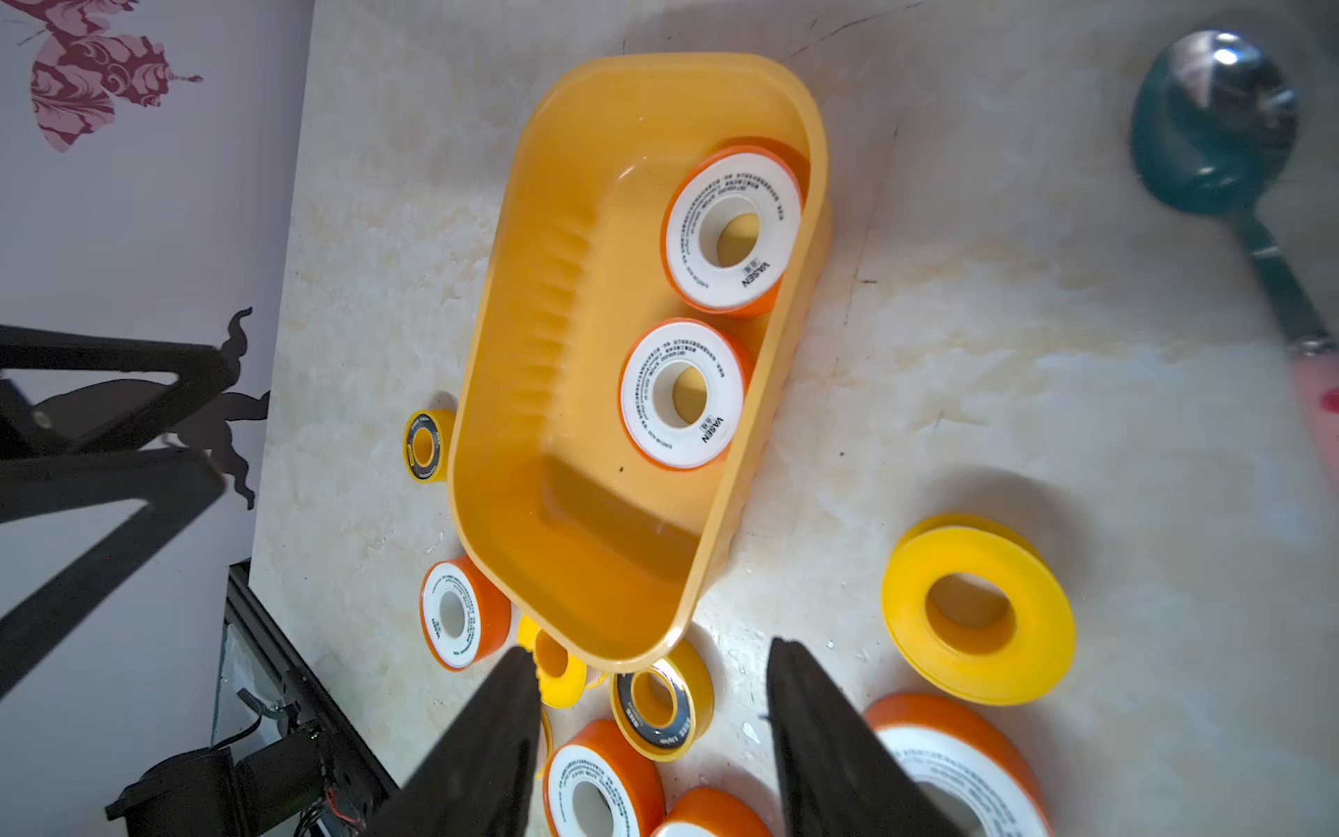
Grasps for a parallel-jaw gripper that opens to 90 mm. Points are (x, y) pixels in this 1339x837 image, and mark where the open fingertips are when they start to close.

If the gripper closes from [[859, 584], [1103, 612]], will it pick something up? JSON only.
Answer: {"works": true}

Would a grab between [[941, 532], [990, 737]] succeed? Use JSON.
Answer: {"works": false, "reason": "finger_hits_object"}

